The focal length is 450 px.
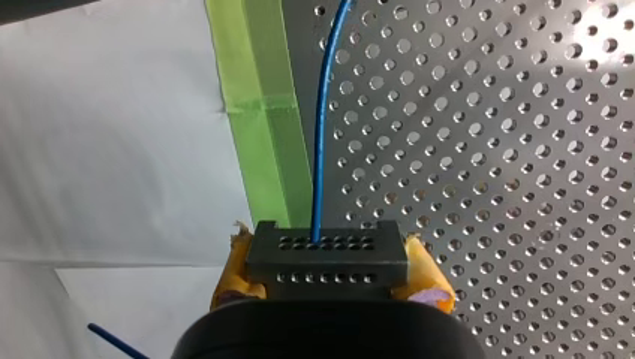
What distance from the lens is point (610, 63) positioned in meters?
0.275

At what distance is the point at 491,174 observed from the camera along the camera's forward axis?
30.5cm

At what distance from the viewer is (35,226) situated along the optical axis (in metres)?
0.382

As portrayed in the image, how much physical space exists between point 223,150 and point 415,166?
13.7 centimetres

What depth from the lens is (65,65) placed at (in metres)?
0.327

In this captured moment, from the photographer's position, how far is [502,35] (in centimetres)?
28.0

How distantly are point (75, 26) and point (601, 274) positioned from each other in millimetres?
405

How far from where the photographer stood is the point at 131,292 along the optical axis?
1.243ft

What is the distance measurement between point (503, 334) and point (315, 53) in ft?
0.805

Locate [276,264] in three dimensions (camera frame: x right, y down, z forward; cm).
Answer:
(-1.1, 1.8, 11.4)

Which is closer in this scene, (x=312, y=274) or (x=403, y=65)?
(x=312, y=274)

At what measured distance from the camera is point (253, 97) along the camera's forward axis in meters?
0.312

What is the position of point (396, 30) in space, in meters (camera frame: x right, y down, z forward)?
(0.049, -0.103, 0.287)

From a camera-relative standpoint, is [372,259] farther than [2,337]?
No

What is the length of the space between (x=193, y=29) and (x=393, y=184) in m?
0.172

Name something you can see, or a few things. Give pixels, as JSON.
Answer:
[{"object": "black connector", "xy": [327, 253]}, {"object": "blue cable", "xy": [322, 118]}]

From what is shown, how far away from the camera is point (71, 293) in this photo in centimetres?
38.8

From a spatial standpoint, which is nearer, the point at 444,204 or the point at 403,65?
the point at 403,65
